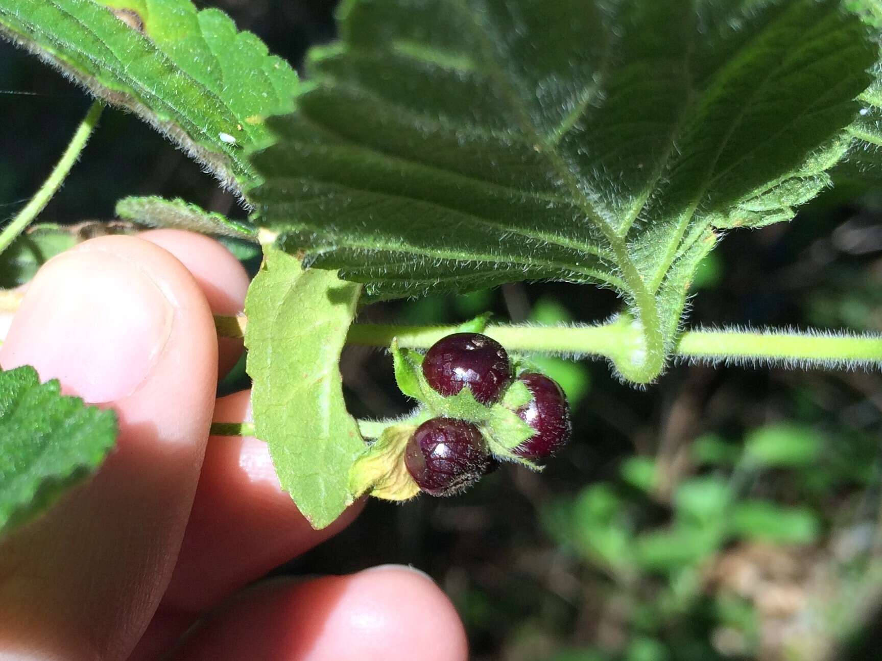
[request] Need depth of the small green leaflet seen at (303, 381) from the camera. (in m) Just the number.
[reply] 0.090
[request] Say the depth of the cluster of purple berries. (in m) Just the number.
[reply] 0.087
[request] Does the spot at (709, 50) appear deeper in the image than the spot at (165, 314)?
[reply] no
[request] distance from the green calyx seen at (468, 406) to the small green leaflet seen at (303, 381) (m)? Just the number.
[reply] 0.015
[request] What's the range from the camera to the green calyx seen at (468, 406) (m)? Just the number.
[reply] 0.088
